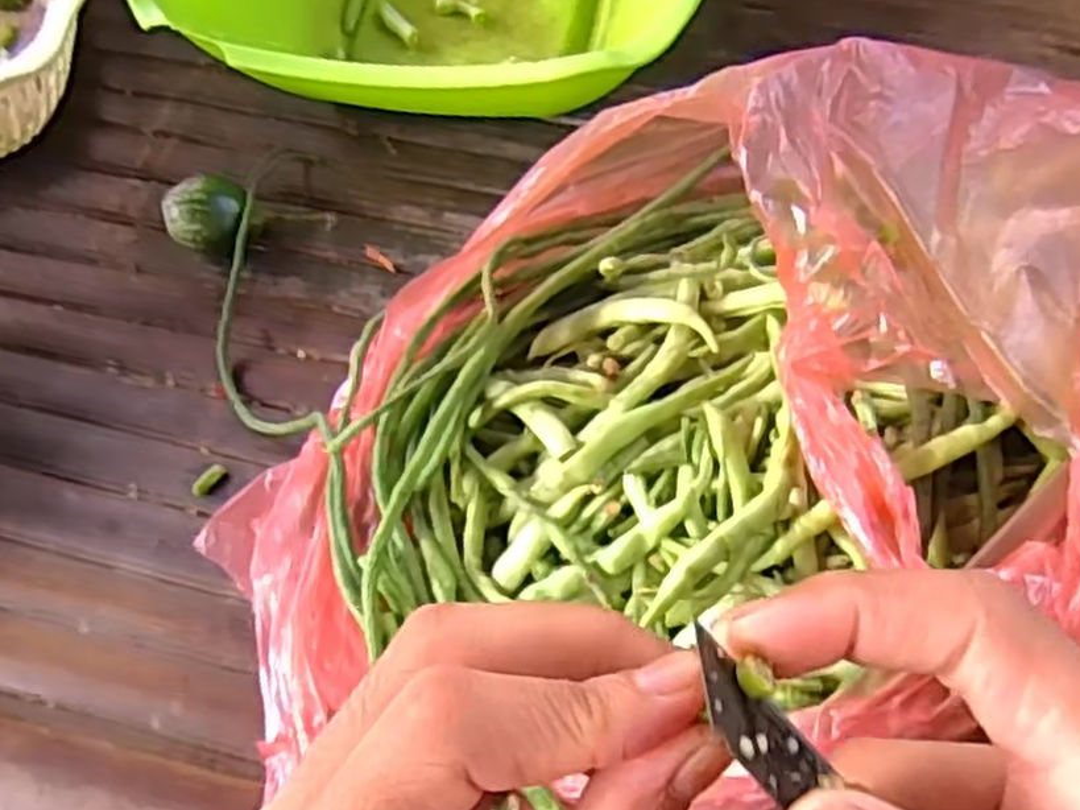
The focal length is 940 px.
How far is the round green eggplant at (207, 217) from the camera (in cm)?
48.3
